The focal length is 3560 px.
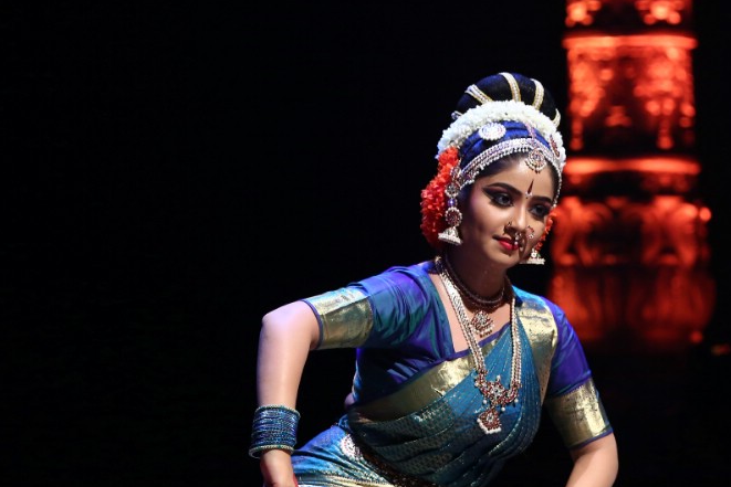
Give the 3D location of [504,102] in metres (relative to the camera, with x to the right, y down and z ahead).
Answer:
(0.27, -0.27, 6.90)

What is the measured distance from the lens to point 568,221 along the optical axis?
966 centimetres

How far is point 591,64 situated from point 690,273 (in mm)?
640

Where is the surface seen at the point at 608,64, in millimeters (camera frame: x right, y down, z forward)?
(656, -483, 9599)

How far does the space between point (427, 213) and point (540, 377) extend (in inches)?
15.3

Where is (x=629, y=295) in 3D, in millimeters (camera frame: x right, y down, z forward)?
(700, 138, 9428)

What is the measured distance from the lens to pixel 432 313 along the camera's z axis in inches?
263

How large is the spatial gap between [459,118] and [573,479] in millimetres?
743

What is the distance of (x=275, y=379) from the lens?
20.5ft

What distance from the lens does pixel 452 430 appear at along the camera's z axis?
21.5ft

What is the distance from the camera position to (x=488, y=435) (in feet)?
21.6

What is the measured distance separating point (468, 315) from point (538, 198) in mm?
261

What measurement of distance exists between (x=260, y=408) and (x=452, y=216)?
29.2 inches

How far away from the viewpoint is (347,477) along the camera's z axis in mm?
6651

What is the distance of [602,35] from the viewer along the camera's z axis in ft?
31.4

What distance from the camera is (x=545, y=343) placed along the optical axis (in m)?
6.93

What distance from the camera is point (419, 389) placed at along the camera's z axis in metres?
6.58

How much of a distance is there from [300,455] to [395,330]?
339mm
